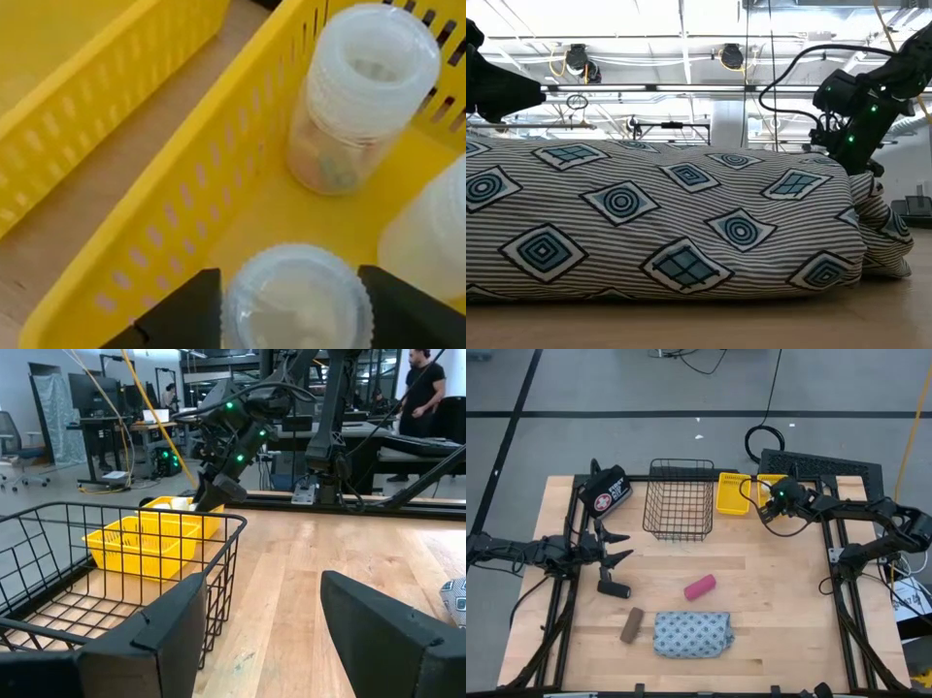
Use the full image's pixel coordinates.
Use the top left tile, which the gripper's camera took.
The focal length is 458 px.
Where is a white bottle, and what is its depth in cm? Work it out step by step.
Location: (297, 321)
Edges: (222, 321), (371, 321)
Apparent size = 371 - 222 = 149 px
True size ≈ 2.9 cm
Depth = focal length * true size / apparent size = 458 * 2.9 / 149 = 8.9 cm
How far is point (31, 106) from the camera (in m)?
0.111
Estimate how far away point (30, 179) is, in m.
0.139
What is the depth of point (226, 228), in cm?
16.0
